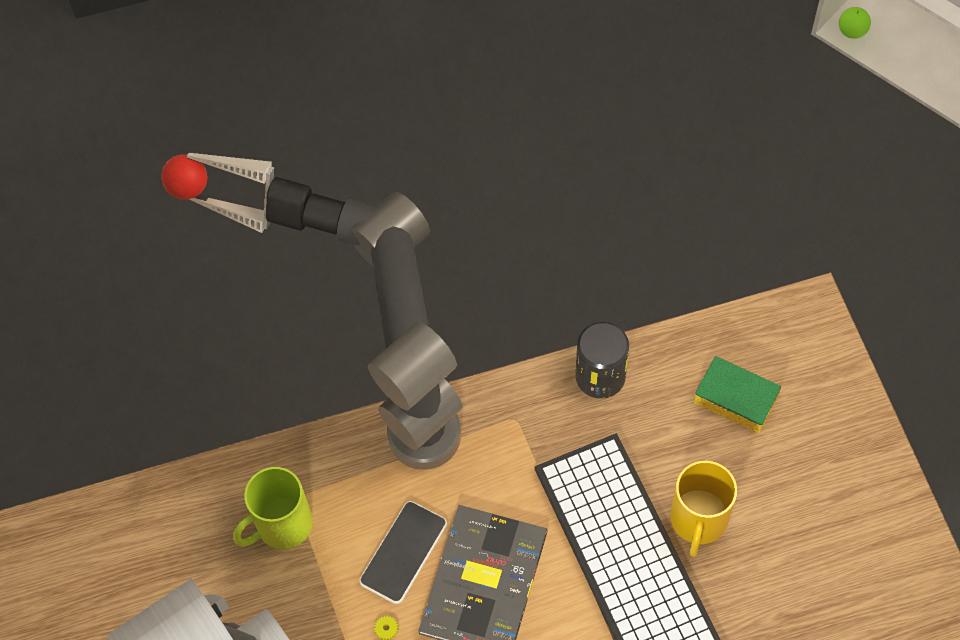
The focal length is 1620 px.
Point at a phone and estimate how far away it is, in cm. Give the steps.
Location: (403, 552)
Opposite edges: (378, 594), (428, 509)
Apparent size = √((428 - 378)² + (594 - 509)²) = 99 px
True size ≈ 14.0 cm
Distance from the camera = focal length · true size / apparent size = 1620 · 14.0 / 99 = 229.1 cm
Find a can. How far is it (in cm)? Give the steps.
Location: (601, 360)
Opposite edges: (576, 358), (627, 362)
Apparent size = √((627 - 576)² + (362 - 358)²) = 51 px
True size ≈ 7.2 cm
Distance from the camera = focal length · true size / apparent size = 1620 · 7.2 / 51 = 228.7 cm
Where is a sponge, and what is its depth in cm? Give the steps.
Location: (737, 394)
Opposite edges: (703, 378), (770, 409)
Apparent size = √((770 - 703)² + (409 - 378)²) = 74 px
True size ≈ 10.5 cm
Distance from the camera = focal length · true size / apparent size = 1620 · 10.5 / 74 = 229.9 cm
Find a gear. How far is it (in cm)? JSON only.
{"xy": [384, 623], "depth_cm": 222.2}
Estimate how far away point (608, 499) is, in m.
2.285
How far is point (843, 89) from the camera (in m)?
3.469
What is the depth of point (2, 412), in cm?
317.9
